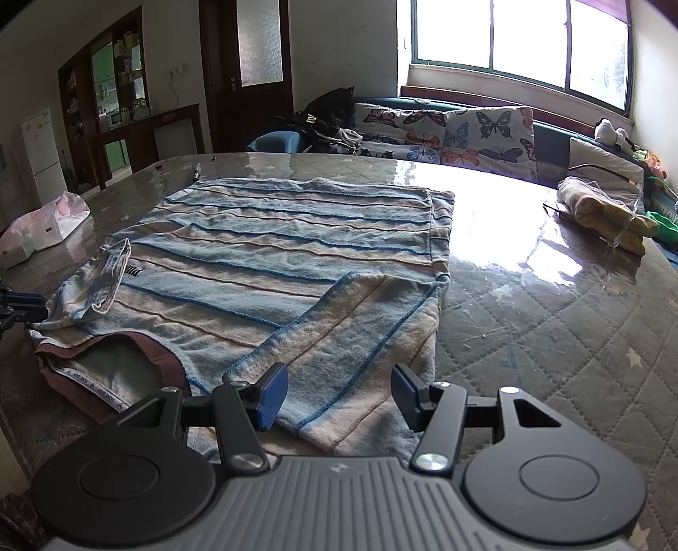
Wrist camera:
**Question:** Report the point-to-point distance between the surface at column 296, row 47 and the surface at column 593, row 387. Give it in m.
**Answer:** 2.46 m

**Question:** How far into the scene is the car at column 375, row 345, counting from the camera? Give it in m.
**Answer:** The camera can't see the car from here.

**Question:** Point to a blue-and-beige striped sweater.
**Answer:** column 276, row 237

